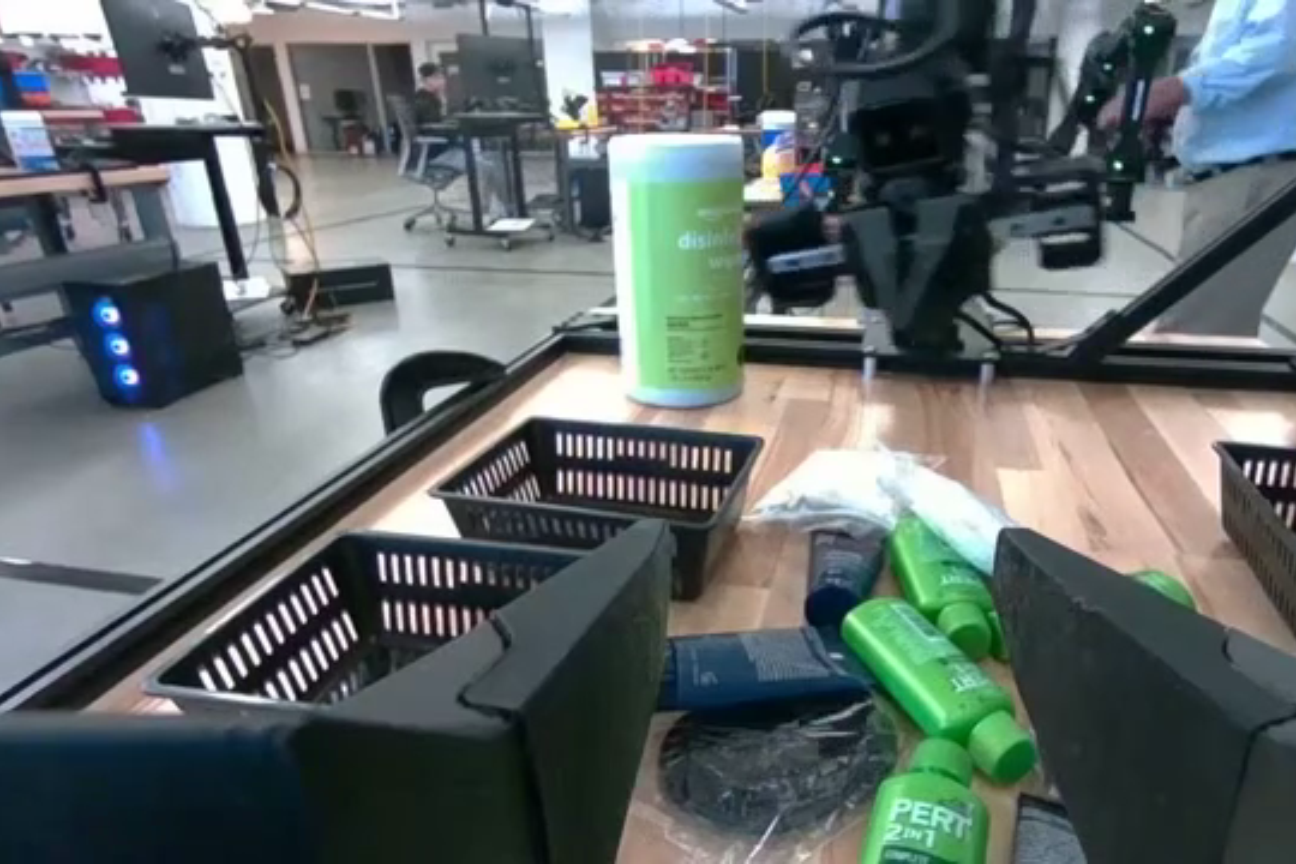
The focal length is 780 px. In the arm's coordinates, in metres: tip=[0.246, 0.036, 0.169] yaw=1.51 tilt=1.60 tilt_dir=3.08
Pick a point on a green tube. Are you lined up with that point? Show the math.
Green tube: at (949, 697)
Where the gripper would land if lowered straight down: below the picture
Gap right in the picture ~ 0.063 m
Gap up in the picture ~ 0.163 m
Picture right, in the arm's axes = (cos(yaw), sin(yaw)) = (cos(1.51), sin(1.51)) = (0.061, 0.998)
Picture up, in the arm's axes = (-sin(yaw), cos(yaw)) = (-0.998, 0.061)
Move = gap right * picture right + gap up * picture up = 0.063 * (0.061, 0.998) + 0.163 * (-0.998, 0.061) = (-0.159, 0.073) m
Goal = tip + move = (0.246, 0.036) + (-0.159, 0.073) = (0.087, 0.109) m
Distance to move = sqrt((-0.159)**2 + 0.073**2) = 0.175 m
Lined up (within 0.02 m)? 0.175 >= 0.02, so no
